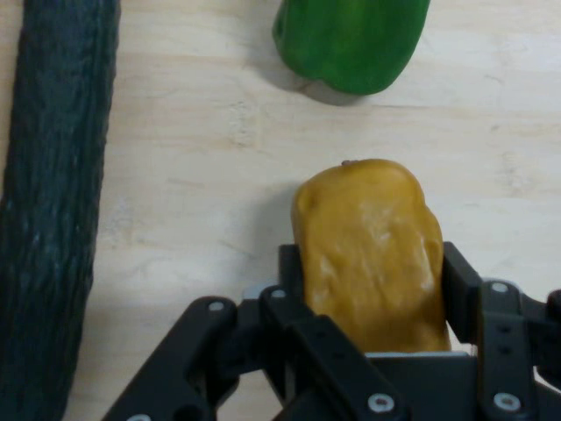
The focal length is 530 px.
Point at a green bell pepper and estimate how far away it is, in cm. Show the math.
Pixel: (351, 39)
Opposite edges: (276, 47), (415, 47)
Apparent size = 415 − 276 = 139 px
Physical size ≈ 6.4 cm
Distance from the camera = focal length × physical size / apparent size = 530 × 6.4 / 139 = 24.4 cm
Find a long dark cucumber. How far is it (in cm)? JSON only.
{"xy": [53, 202], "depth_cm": 18.8}
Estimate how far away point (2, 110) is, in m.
0.224
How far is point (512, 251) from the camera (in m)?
0.250
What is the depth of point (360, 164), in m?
0.193
